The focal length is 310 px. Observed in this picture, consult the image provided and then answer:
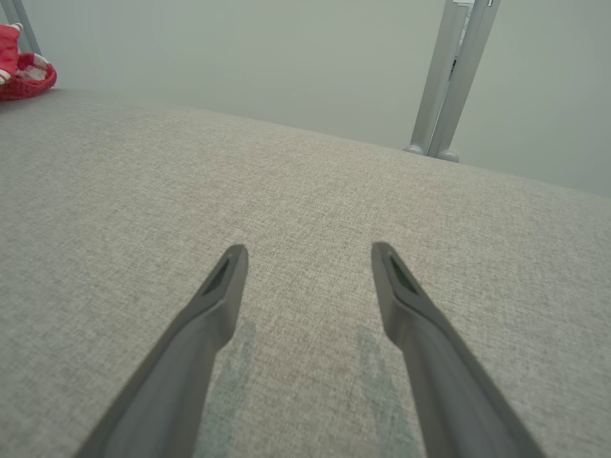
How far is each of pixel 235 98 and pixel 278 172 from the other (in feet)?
1.554

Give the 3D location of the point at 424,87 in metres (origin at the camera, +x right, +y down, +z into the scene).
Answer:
(0.194, -0.230, 0.509)

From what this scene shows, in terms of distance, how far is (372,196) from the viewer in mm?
208

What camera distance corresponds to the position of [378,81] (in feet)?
1.729

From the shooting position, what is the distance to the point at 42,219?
0.569 feet

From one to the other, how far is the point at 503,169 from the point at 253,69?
48.4 cm

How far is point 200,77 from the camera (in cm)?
62.2

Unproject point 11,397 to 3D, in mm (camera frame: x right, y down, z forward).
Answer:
(-102, 59, 102)

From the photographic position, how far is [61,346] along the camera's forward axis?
0.116m

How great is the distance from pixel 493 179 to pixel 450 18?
33.1cm

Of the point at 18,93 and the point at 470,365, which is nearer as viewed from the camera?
the point at 470,365

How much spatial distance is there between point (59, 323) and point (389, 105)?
1.801 feet

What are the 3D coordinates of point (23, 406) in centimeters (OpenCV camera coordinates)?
(-9.6, 6.1, 10.0)

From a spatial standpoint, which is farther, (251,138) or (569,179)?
(569,179)

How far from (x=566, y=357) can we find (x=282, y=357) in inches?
4.45

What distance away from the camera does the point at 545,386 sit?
0.377 feet

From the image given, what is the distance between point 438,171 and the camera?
0.246 meters

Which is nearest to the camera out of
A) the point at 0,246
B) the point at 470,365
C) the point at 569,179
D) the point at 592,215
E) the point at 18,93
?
the point at 470,365

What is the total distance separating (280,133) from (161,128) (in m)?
0.110

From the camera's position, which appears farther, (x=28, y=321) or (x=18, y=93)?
(x=18, y=93)

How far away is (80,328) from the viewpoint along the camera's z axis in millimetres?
123

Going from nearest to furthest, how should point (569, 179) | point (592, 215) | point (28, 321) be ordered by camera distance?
point (28, 321), point (592, 215), point (569, 179)

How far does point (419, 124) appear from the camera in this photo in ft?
1.795
